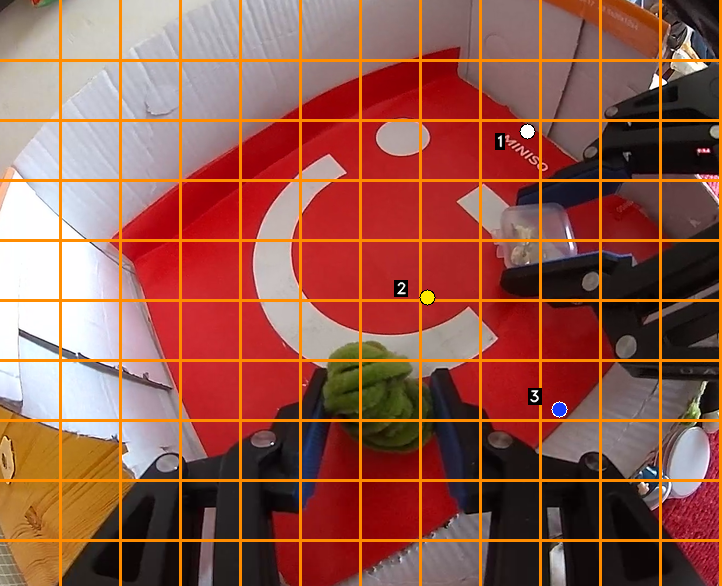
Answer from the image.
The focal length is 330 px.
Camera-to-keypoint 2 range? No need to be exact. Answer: 15 cm.
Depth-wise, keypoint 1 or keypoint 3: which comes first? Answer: Keypoint 3.
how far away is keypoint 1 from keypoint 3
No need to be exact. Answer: 17 cm.
